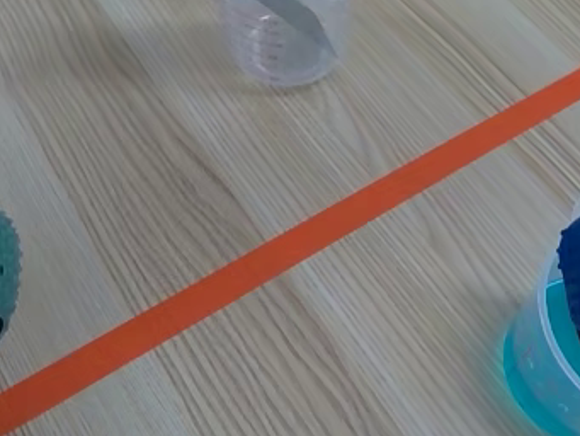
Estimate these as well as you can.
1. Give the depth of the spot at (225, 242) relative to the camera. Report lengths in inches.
Close to 14.5 in.
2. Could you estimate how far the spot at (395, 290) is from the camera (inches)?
That's 13.9 in.
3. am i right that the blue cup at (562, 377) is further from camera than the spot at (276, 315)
no
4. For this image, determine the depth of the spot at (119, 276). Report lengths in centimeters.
The spot at (119, 276) sits about 36.0 cm away.
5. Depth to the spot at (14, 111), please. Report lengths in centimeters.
Approximately 41.4 cm.
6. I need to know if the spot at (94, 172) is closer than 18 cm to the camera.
no
